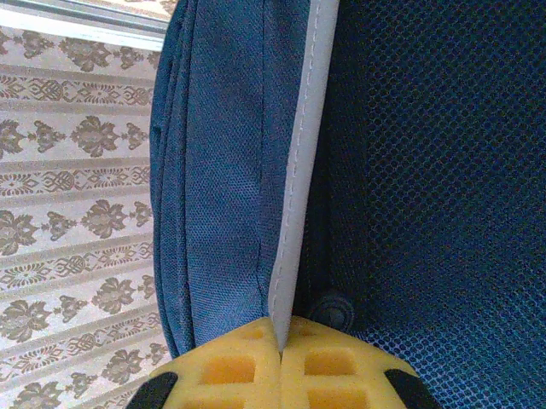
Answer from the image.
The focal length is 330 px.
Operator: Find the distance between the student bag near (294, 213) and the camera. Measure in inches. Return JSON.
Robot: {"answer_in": 3}
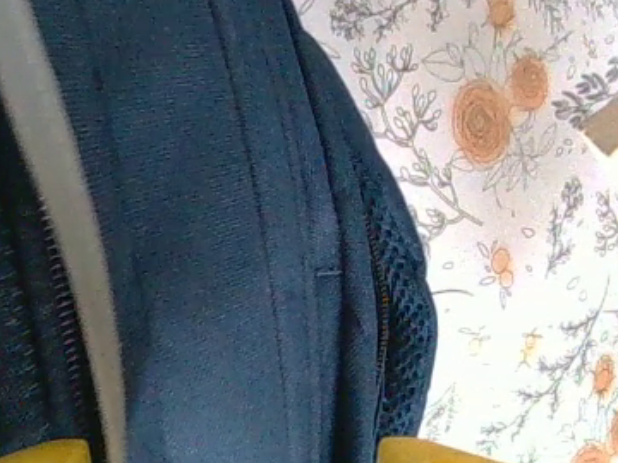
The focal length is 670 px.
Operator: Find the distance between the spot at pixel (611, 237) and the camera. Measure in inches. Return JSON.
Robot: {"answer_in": 15}
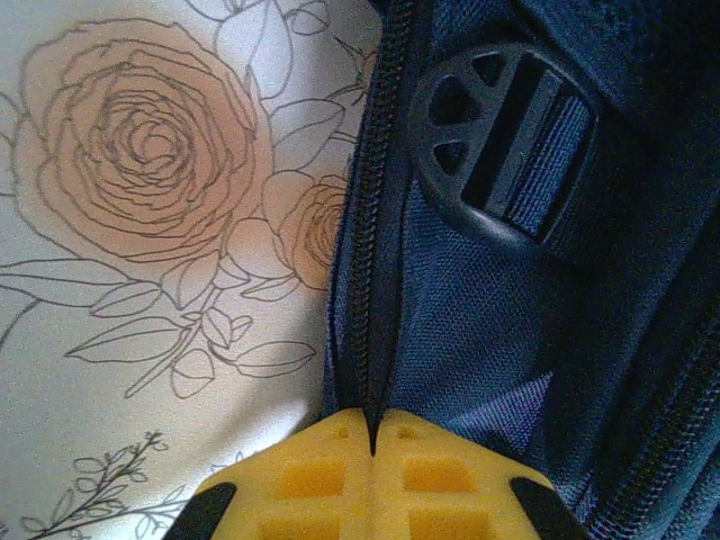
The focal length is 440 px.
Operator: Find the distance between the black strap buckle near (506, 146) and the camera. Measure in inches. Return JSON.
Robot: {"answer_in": 4}
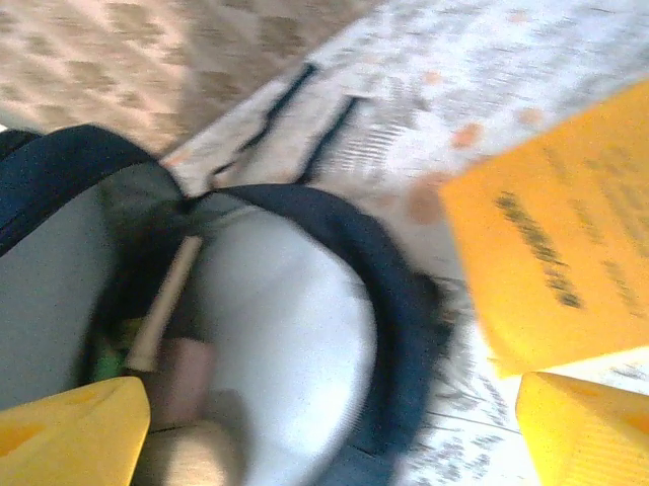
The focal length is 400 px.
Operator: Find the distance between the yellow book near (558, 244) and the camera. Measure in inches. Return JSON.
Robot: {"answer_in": 9}
